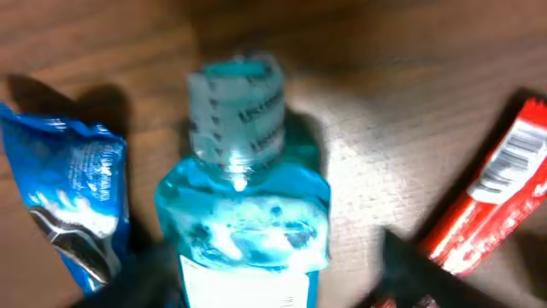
The lateral and vertical move bringing the gripper in line with the blue cookie packet at (65, 154) is 8.6 centimeters to the left and 2.3 centimeters up.
The approach-axis offset between the TCP and the blue cookie packet at (65, 154) is 3.2 centimeters.
Seen from the wrist camera, the red wrapper at (504, 195) is offset from the fingertips by 9.2 centimeters to the right.
From the wrist cam's viewpoint, getting the tool on the red wrapper at (504, 195) means going up.
